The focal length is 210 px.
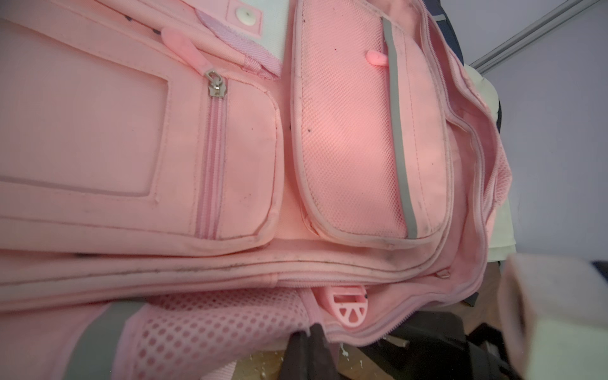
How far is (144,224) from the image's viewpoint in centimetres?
8.7

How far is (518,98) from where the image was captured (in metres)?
0.517

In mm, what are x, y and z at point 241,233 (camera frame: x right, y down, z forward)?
(-29, 18, 102)

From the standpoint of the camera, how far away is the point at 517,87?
0.521 m

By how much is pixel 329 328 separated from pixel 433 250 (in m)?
0.105

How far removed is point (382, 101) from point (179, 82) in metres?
0.149

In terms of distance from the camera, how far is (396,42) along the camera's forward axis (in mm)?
207

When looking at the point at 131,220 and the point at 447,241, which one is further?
the point at 447,241

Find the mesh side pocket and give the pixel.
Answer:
[213,328]

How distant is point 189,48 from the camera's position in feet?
0.383

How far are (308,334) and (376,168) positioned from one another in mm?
114

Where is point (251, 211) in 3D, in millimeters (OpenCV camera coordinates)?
(-26, 8, 107)

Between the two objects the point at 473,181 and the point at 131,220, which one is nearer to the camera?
the point at 131,220

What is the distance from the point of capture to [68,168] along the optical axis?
0.272ft

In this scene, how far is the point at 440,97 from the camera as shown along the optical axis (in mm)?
213

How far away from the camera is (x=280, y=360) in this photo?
0.519ft

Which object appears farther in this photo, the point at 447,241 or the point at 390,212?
the point at 447,241

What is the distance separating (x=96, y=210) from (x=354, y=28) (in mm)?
219
